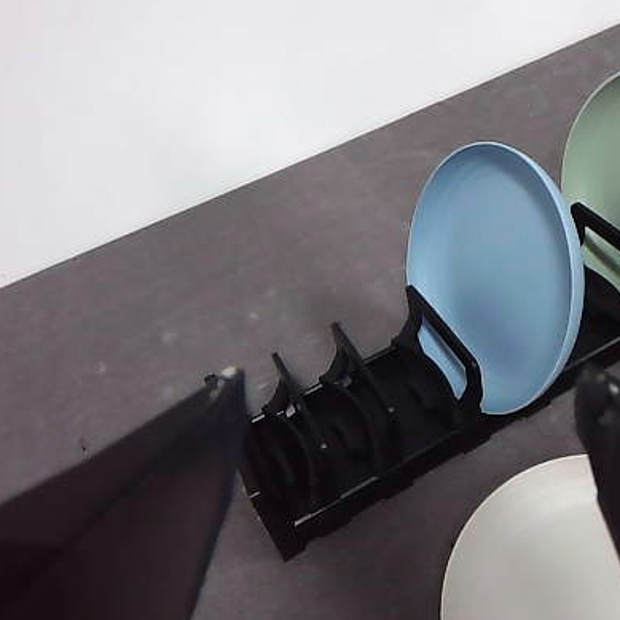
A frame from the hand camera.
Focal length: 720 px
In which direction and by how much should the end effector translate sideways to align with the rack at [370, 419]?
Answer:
Left 32 millimetres
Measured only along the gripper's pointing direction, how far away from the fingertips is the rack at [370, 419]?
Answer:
359 millimetres
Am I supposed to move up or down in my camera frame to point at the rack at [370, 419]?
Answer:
Down
